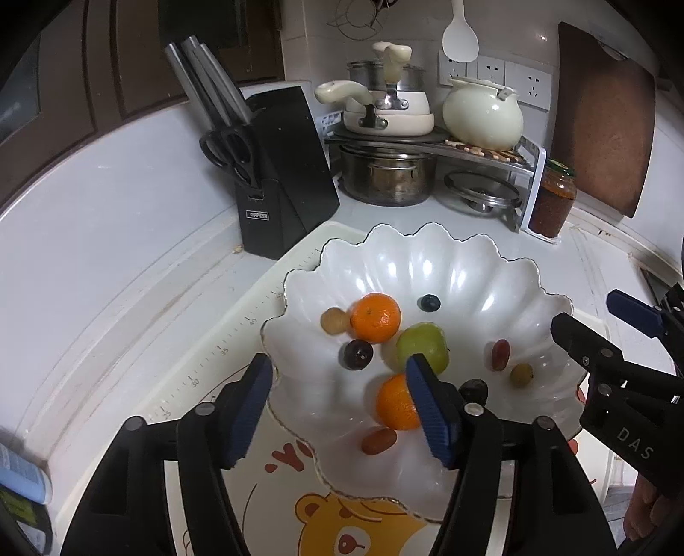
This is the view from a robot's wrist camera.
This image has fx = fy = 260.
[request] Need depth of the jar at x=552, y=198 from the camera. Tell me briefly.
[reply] Approximately 33.3 cm.
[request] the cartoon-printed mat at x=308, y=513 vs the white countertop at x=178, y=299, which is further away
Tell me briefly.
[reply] Looks like the white countertop.
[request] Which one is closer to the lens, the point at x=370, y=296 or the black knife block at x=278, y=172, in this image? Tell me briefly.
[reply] Looks like the point at x=370, y=296.
